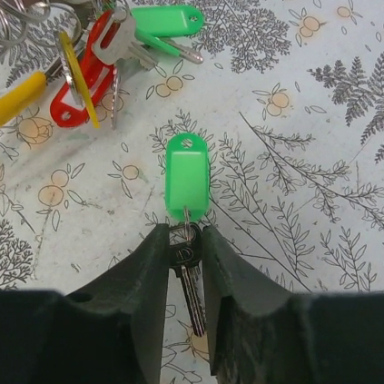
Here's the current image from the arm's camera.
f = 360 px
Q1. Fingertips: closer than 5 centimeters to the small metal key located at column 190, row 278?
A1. Yes.

